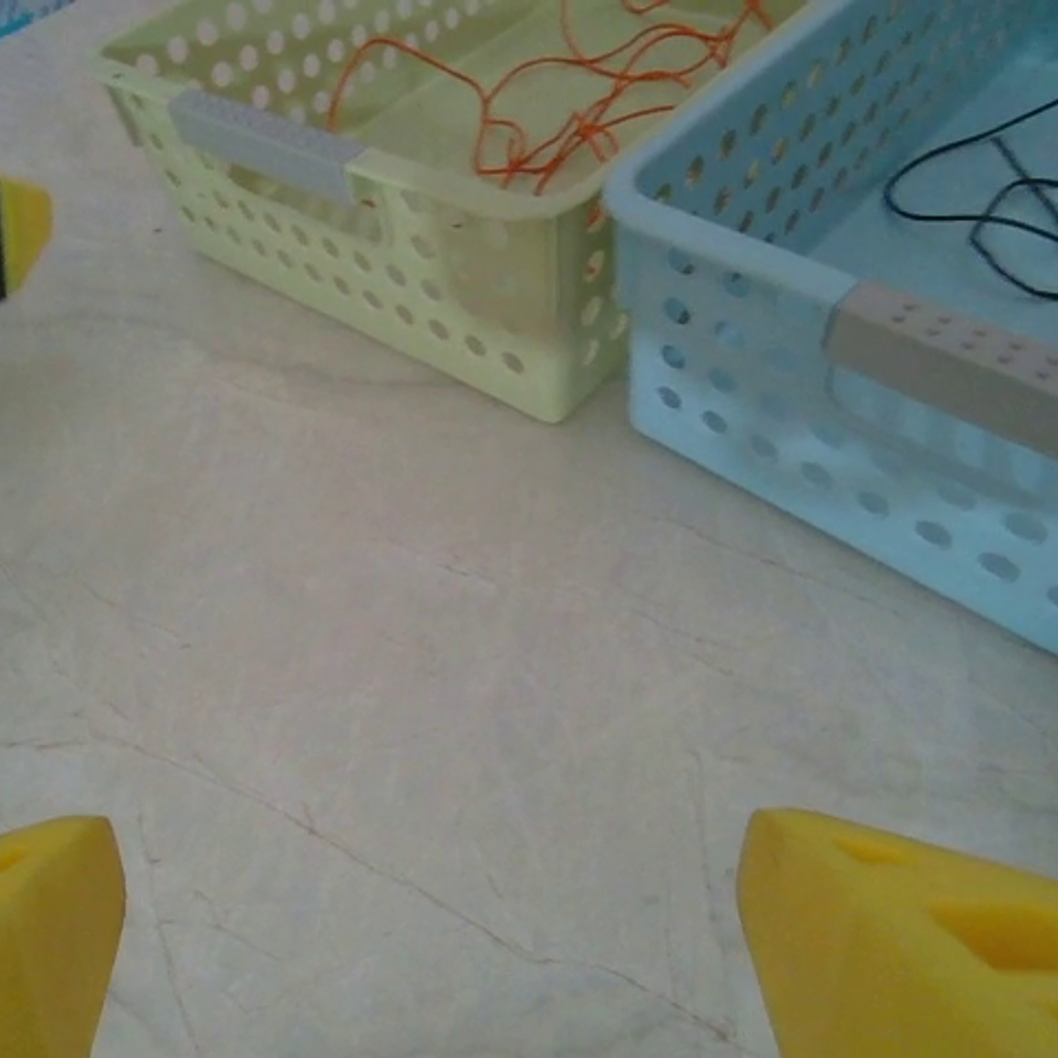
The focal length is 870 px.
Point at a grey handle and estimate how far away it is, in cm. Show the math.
Location: (1045, 397)
Opposite edges: (973, 421), (1010, 334)
Apparent size = √((1010 − 973)² + (421 − 334)²) = 95 px
Physical size ≈ 1.6 cm
Distance from the camera = focal length × physical size ÷ apparent size = 870 × 1.6 ÷ 95 = 14.7 cm
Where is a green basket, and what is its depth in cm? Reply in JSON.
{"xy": [384, 181], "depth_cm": 22.0}
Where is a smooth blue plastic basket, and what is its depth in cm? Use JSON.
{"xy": [834, 353], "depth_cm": 17.2}
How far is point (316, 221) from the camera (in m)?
0.272
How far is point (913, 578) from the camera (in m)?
0.217
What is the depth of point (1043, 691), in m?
0.198
